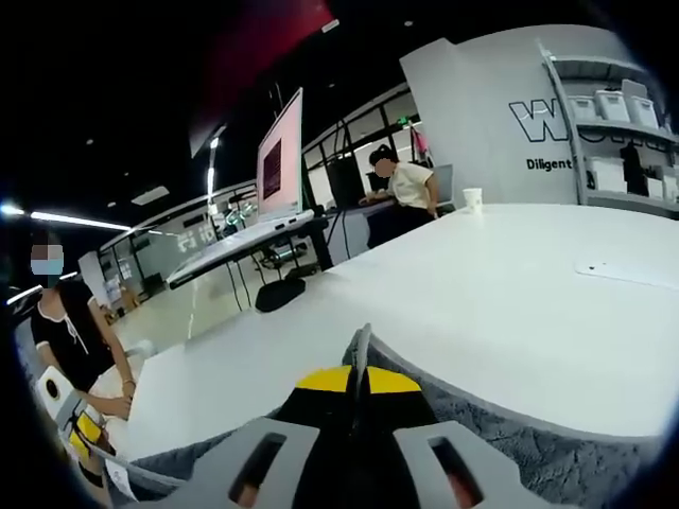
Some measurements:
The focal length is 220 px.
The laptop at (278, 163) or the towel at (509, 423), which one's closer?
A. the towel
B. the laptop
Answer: A.
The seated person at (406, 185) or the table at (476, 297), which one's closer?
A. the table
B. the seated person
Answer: A.
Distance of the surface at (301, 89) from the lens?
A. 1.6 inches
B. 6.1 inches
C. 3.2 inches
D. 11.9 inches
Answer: D.
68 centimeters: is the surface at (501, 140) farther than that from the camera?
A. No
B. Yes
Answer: B.
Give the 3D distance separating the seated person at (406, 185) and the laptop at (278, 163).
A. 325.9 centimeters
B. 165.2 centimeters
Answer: B.
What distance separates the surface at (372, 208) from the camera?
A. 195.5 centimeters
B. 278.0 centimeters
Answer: A.
